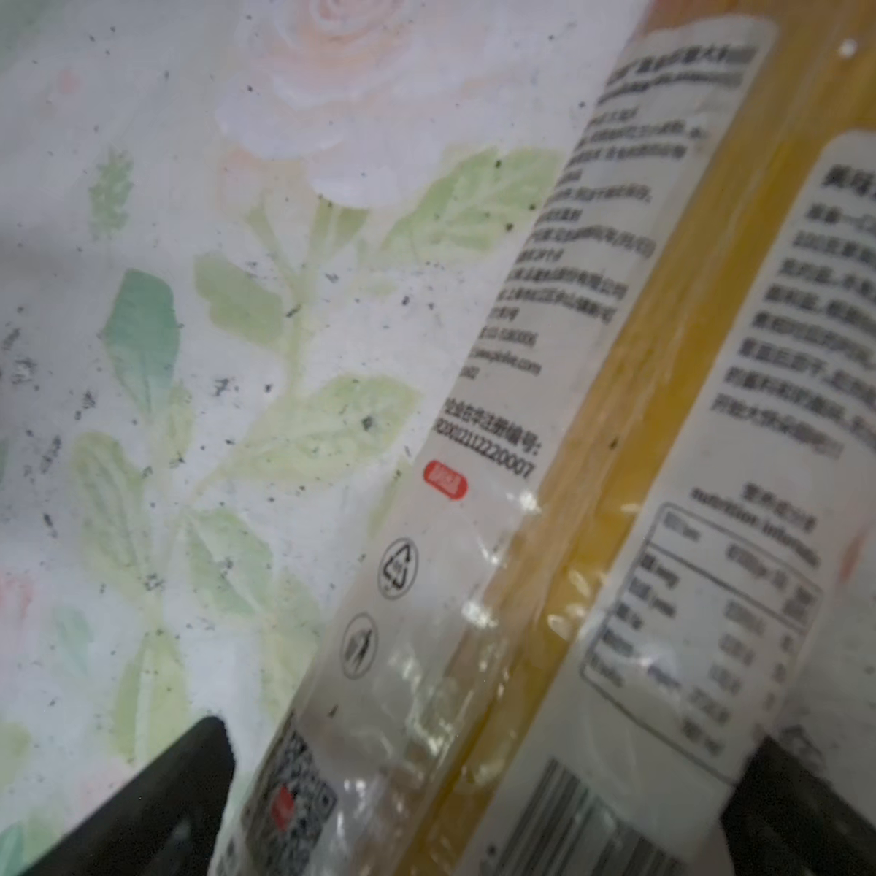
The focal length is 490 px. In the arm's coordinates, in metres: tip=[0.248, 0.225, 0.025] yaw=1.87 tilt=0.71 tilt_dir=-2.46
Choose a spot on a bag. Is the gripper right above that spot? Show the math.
Bag: pixel (655, 379)
Going straight down, the gripper lands at: (464, 745)
Gap right in the image ≈ 0.038 m
Gap up in the image ≈ 0.062 m
Image right, in the arm's axes = (cos(yaw), sin(yaw)) = (cos(1.87), sin(1.87)) = (-0.295, 0.956)
Image up, in the arm's axes = (-sin(yaw), cos(yaw)) = (-0.956, -0.295)
Move = gap right × image right + gap up × image up = 0.038 × (-0.295, 0.956) + 0.062 × (-0.956, -0.295) = (-0.070, 0.018) m
Target = tip + move = (0.248, 0.225) + (-0.070, 0.018) = (0.178, 0.243) m
Distance to move = √((-0.070)² + 0.018²) = 0.072 m
Lined up (within 0.02 m)? 0.072 ≥ 0.02, so no
